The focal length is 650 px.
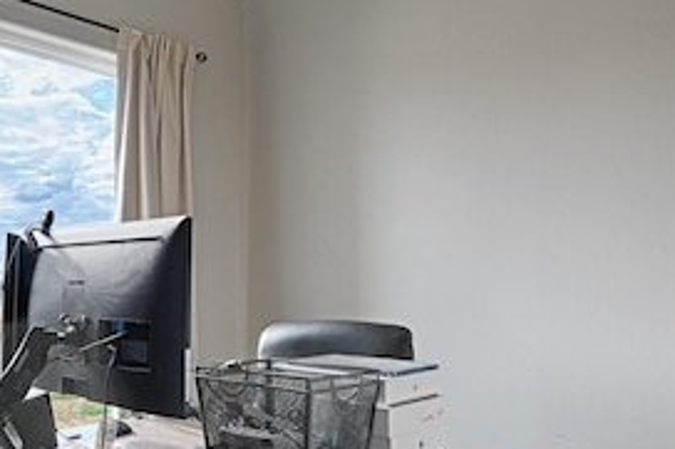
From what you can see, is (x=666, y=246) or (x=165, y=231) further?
(x=666, y=246)

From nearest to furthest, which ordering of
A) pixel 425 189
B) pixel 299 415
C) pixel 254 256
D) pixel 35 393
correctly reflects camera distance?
pixel 299 415, pixel 35 393, pixel 425 189, pixel 254 256

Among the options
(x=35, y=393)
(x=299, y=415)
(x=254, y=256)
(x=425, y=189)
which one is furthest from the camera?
(x=254, y=256)

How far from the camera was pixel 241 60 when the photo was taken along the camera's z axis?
3.44m

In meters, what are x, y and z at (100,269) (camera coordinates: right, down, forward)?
(-0.52, 0.10, 1.33)

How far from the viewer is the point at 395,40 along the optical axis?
9.58 ft

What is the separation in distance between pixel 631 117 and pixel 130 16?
6.57ft

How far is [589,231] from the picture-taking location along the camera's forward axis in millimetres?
2422

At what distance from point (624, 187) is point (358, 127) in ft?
3.52

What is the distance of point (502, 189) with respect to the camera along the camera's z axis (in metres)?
2.60

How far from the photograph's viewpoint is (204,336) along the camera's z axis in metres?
3.08

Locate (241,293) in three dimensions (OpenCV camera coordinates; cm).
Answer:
(-51, 36, 330)

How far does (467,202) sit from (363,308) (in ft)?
2.02

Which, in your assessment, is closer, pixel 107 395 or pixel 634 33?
pixel 107 395

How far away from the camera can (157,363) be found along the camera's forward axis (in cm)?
120

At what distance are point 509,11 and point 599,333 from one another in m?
1.19

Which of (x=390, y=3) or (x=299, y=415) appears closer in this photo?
(x=299, y=415)

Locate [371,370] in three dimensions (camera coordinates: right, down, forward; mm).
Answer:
(48, 262, 1172)

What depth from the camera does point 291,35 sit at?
325 centimetres

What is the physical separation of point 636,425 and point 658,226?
0.63 metres

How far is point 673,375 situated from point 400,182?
1.16 m

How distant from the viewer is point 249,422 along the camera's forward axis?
42.8 inches

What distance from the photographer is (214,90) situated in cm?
328
